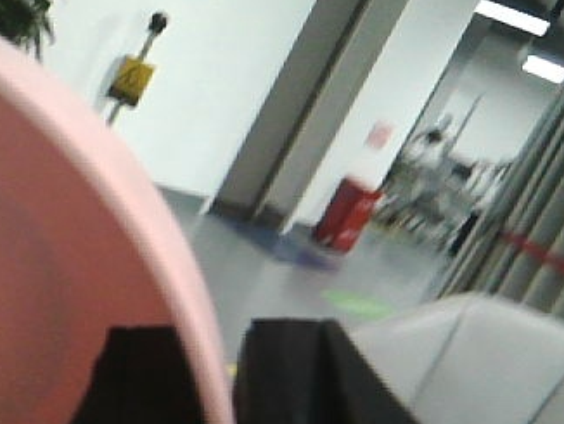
| distance camera to the spot at pixel <412, 388> (millimetres) | 1151 |
| the spot at pixel <185, 423> camera distance (millimetres) | 101 |
| the spot at pixel <487, 307> depth estimate (millimetres) | 1183 |
| depth of the spot at pixel <120, 305> (millimetres) | 147 |
| est. distance the spot at pixel <523, 338> to the spot at pixel <115, 274> (millimetres) | 1083 |
